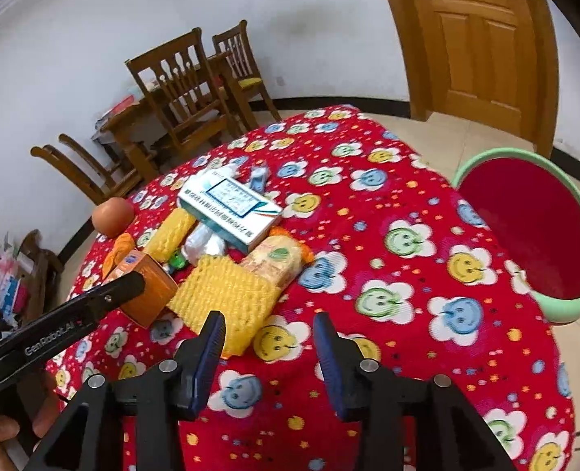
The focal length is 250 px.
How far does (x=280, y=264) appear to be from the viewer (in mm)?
176

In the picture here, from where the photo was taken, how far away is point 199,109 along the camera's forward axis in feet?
3.71

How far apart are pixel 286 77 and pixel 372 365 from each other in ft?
7.31

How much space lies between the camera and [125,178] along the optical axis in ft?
3.62

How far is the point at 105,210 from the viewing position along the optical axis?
33.5 cm

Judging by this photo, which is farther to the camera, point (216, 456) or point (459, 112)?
point (459, 112)

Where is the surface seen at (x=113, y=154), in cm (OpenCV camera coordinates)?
(-160.6, -78.7, 182.0)

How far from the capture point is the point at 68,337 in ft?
0.26

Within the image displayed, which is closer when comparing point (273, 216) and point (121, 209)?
point (273, 216)

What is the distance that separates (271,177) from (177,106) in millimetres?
1043

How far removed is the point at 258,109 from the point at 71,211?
2.13m

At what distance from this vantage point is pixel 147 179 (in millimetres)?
1119

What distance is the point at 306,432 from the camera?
11.0cm

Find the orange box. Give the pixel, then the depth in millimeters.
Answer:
(147, 288), 169 millimeters

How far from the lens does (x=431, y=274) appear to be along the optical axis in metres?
0.15

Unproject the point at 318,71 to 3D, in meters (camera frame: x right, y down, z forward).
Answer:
(0.234, -1.240, 1.604)

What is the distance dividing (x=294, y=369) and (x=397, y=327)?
2.69 inches

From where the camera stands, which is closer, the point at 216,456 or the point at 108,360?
the point at 216,456
